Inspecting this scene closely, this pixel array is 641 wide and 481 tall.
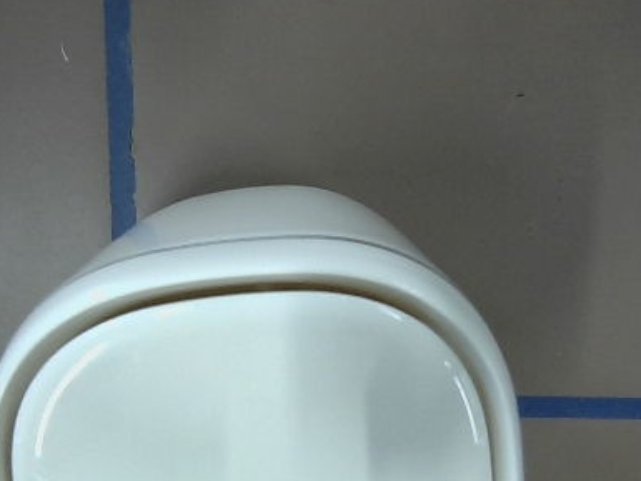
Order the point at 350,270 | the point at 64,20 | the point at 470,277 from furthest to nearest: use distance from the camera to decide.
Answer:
the point at 470,277
the point at 64,20
the point at 350,270

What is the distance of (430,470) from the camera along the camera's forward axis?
180 mm

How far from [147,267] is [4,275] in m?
0.158

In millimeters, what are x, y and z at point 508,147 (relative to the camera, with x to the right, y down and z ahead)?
(72, -36, 300)

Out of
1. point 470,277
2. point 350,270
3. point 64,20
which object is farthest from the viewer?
point 470,277

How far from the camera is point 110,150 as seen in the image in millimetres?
293

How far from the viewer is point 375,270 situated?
6.71 inches

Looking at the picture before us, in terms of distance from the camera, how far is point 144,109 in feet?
0.951

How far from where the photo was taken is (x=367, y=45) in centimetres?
28.9

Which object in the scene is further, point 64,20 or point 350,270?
point 64,20

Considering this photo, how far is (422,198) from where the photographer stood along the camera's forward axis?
0.303m

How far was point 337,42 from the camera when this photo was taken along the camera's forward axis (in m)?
0.288

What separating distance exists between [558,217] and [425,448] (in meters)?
0.157

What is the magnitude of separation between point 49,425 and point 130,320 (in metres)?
0.033

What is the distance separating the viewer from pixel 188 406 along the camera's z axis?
0.175 metres

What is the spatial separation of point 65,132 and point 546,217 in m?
0.189

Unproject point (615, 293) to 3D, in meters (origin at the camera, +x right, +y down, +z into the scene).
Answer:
(0.119, 0.022, 0.315)

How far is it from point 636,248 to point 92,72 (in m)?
0.222

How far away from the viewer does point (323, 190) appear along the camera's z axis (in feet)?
0.963

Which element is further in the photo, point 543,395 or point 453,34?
point 543,395

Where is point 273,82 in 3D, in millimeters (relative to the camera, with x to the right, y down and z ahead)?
(-17, -59, 290)

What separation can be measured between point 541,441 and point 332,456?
0.180m
